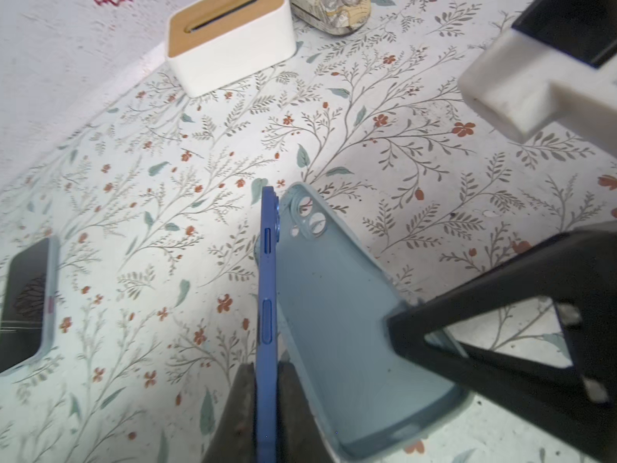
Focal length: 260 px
When the spot at x=449, y=354 and the spot at x=262, y=426 are compared by distance to the camera, the closer is the spot at x=262, y=426.
The z-distance from the camera to the spot at x=334, y=41 is 36.7 centimeters.
Of the spot at x=423, y=98 and the spot at x=291, y=402, the one farther from the camera is the spot at x=423, y=98.
From the viewpoint of this photo, the spot at x=444, y=200 is 25.1 centimeters away.
The distance separating the spot at x=423, y=98 and the spot at x=262, y=426 is roughly 32.3 centimeters.
Looking through the camera, the spot at x=36, y=150 is about 40.7 centimeters away.
